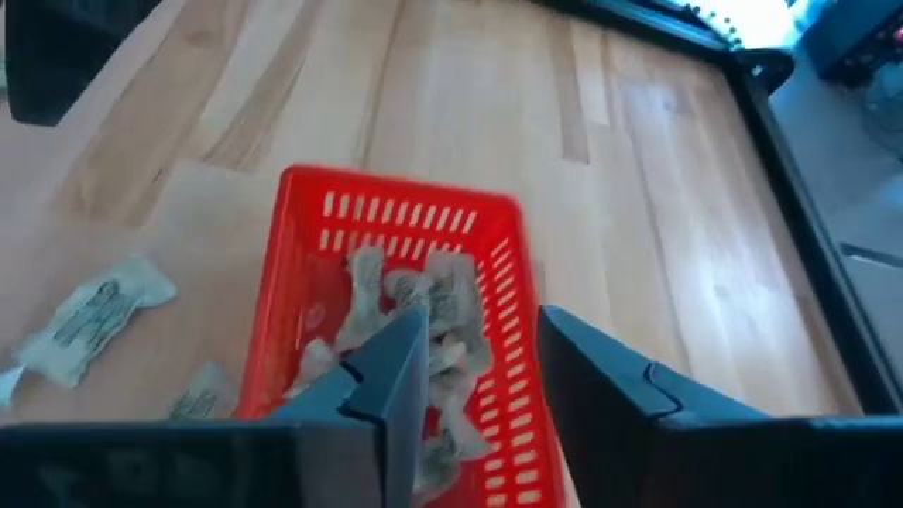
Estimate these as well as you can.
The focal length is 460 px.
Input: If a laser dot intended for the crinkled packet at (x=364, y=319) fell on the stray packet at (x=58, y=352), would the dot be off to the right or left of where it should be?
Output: left
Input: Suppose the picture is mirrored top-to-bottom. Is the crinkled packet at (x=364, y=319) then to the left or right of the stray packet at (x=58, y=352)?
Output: right
